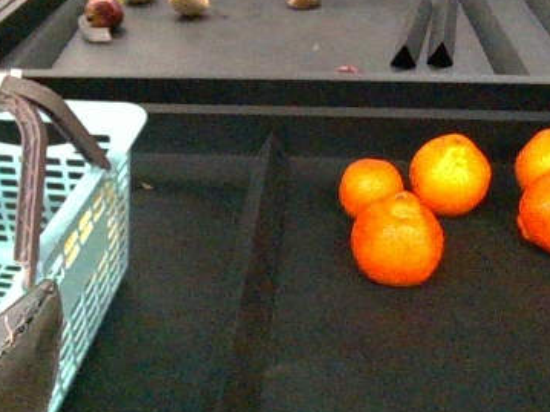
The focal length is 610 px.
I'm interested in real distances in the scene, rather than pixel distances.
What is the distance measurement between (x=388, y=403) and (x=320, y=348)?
8.2cm

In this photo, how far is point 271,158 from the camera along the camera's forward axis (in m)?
0.78

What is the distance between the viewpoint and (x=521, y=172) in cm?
76.2

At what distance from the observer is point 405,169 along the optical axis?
859mm

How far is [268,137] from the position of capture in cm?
83.4

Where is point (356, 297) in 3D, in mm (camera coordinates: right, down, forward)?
(85, 96, 651)

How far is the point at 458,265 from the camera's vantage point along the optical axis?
2.237ft

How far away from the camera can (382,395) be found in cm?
55.9

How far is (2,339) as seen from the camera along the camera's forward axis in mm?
82

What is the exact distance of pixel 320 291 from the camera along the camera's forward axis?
65.8cm

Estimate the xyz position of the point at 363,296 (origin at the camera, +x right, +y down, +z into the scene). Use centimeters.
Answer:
(9.3, 9.5, 65.2)

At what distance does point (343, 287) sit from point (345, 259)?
4.4 centimetres

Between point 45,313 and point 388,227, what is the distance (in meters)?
0.56

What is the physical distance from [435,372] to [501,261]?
0.586 feet
